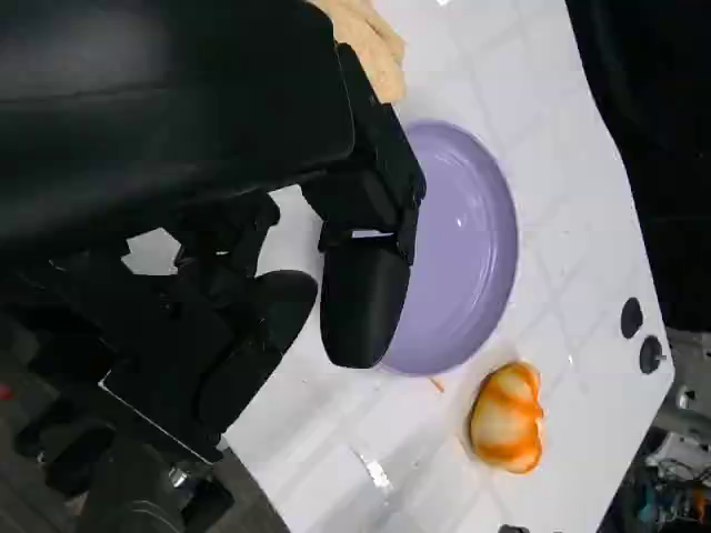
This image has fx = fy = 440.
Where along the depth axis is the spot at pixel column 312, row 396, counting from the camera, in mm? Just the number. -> 300
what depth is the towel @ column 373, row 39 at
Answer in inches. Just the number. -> 10.2
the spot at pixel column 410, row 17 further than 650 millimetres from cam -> No
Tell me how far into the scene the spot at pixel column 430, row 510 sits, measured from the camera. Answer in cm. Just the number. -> 37.4
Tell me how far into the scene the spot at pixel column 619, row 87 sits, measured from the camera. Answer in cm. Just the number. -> 70.4
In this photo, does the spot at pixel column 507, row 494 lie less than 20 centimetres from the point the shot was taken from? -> No
